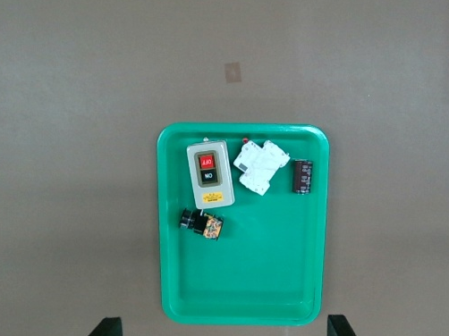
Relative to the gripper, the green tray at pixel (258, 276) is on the right.
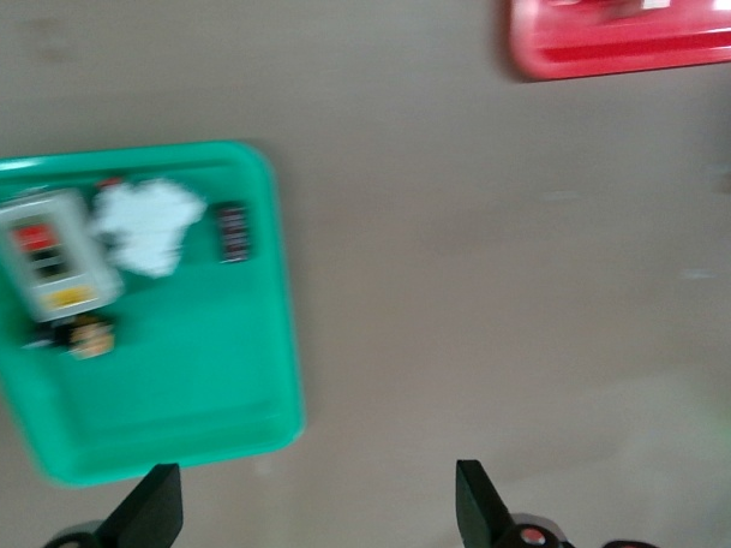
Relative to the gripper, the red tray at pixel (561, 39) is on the right.
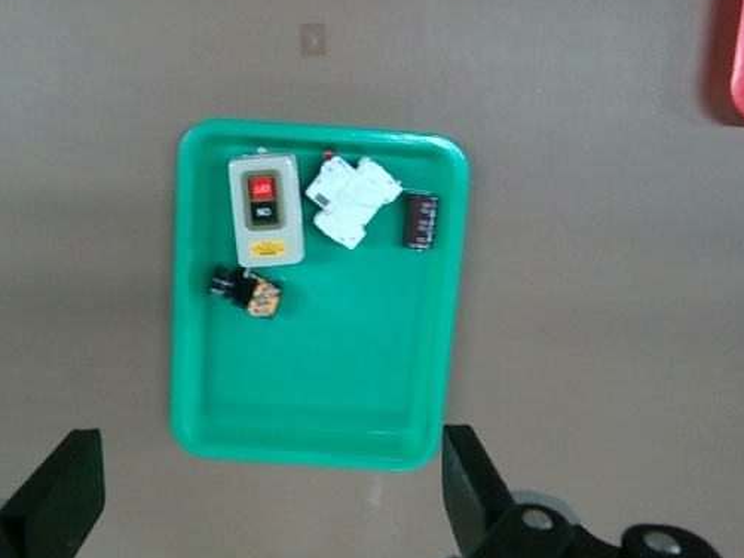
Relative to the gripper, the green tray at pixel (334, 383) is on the right.
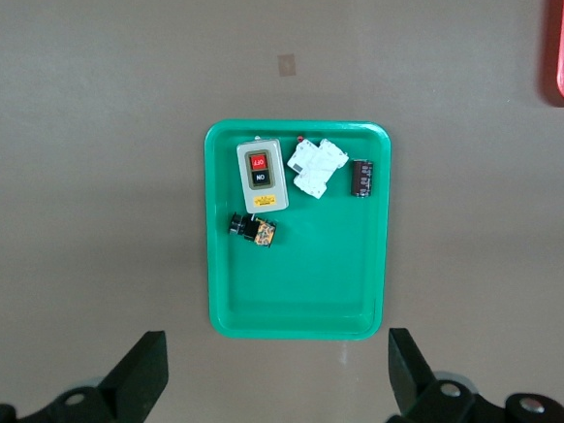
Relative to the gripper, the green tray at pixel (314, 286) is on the right.
